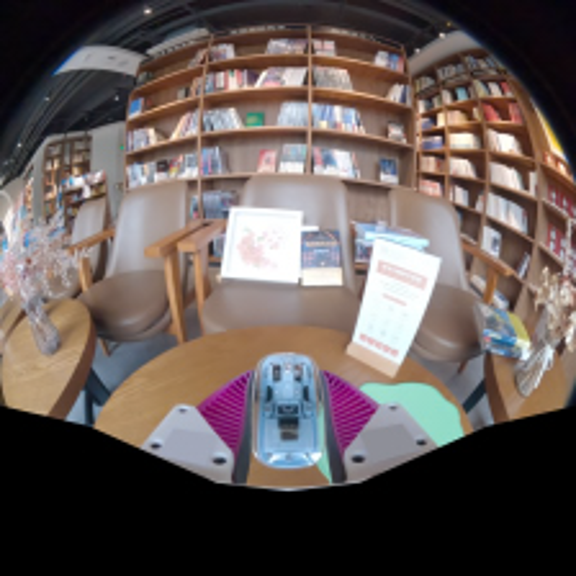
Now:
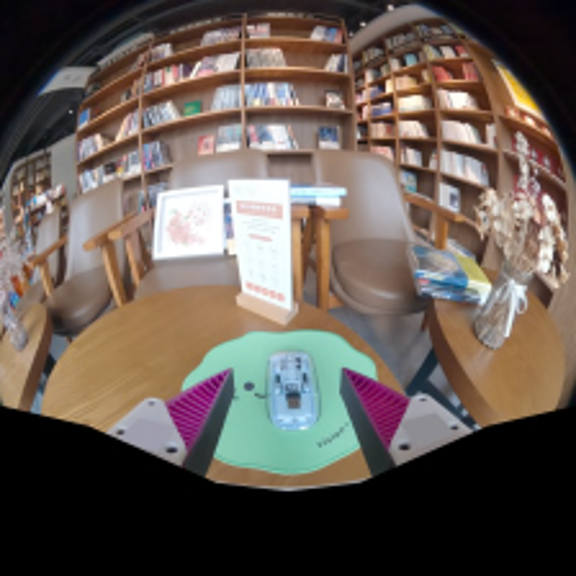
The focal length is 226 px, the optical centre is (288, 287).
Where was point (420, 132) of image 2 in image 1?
[469, 171]
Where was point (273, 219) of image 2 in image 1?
[415, 288]
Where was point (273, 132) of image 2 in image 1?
[338, 158]
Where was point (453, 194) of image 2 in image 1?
[496, 238]
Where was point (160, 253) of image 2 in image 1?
[229, 271]
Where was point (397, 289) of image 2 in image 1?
[459, 340]
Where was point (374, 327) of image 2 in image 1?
hidden
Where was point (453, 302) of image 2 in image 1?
[504, 357]
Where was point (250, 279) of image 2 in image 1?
[367, 331]
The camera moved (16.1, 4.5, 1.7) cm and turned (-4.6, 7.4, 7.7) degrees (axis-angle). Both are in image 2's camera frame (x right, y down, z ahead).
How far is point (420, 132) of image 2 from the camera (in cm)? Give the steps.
Same point in image 1: (469, 171)
Lens distortion: too large to triangulate
Depth ≈ 170.5 cm
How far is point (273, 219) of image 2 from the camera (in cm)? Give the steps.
Same point in image 1: (415, 288)
Lens distortion: too large to triangulate
Depth ≈ 29.1 cm
